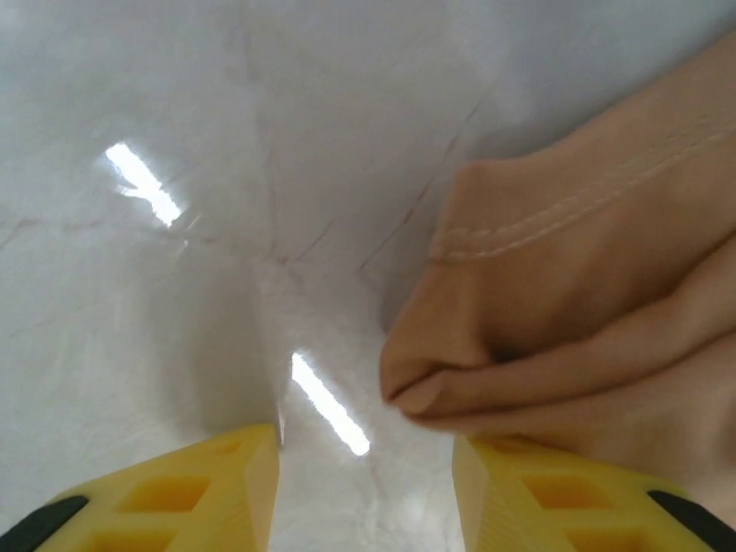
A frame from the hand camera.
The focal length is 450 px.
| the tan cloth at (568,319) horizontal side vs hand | Right |
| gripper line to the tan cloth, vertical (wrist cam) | Up by 31 millimetres |
